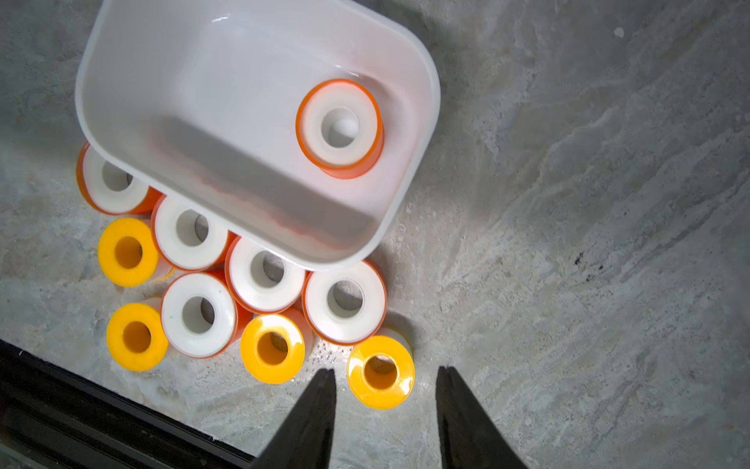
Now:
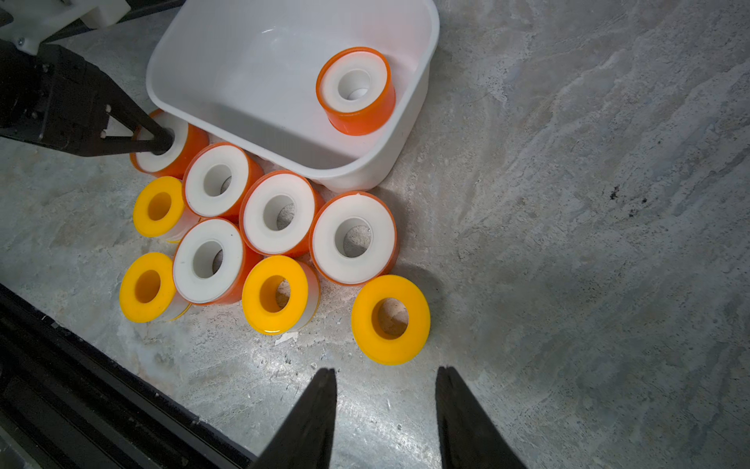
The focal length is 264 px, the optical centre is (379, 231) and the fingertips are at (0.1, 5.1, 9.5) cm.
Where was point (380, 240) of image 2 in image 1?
[372, 303]
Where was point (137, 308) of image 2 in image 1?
[131, 358]
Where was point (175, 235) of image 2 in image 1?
[152, 279]
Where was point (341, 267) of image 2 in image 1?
[335, 327]
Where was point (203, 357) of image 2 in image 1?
[207, 390]
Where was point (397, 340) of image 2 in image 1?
[386, 390]
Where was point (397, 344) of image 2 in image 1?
[386, 393]
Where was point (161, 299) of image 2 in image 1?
[155, 350]
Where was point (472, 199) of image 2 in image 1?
[456, 255]
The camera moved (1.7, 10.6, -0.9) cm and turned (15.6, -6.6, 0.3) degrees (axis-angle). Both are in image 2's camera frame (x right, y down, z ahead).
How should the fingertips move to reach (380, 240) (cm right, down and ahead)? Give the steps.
Match in image 1: (372, 303)
Lens distortion: small
With the camera's turn undone = (372, 303) rotated by (-15.6, 6.6, -0.3) degrees = (404, 389)
Shift in y = 389 - 240 = 149 px
Pixels from centre = 389 - 231 = 158 px
Depth = (focal length * move down - pixels from centre * move ahead) / shift = (264 * 10.6 - 158 * (-0.9)) / 149 = (2798.4 - (-142.2)) / 149 = 2940.6 / 149 = 19.7 cm
Right of the camera = (x - centre x) * depth / focal length = (380 - 379) * 19.7 / 264 = 0.1 cm
Down from the camera = (y - centre y) * depth / focal length = (240 - 231) * 19.7 / 264 = 0.7 cm
Offset = (right, down, depth) - fingertips = (0.1, 0.7, 19.7) - (0.1, 5.1, 9.5) = (0.0, -4.4, 10.2) cm
Between the fingers? no
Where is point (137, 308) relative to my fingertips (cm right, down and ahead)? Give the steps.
Match in image 1: (131, 358)
Lens distortion: small
With the camera's turn undone = (131, 358) rotated by (-15.6, 6.6, -0.3) degrees = (146, 443)
Shift in y = 443 - 308 = 135 px
Pixels from centre = 443 - 231 = 212 px
Depth = (focal length * move down - pixels from centre * move ahead) / shift = (264 * 10.6 - 212 * (-0.9)) / 135 = (2798.4 - (-190.8)) / 135 = 2989.2 / 135 = 22.1 cm
Right of the camera: about -20.3 cm
Down from the camera: about 6.0 cm
Offset = (right, down, depth) - fingertips = (-20.3, 6.0, 22.1) - (0.1, 5.1, 9.5) = (-20.4, 0.9, 12.6) cm
Between the fingers? no
